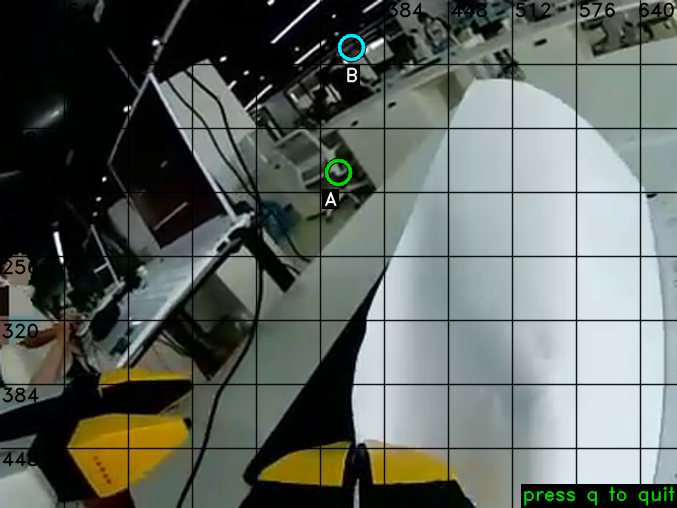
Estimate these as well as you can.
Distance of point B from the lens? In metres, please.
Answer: About 4.99 m from the camera.
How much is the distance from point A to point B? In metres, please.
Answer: I'd say 3.03 m.
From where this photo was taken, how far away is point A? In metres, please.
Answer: I'd estimate 3.12 m.
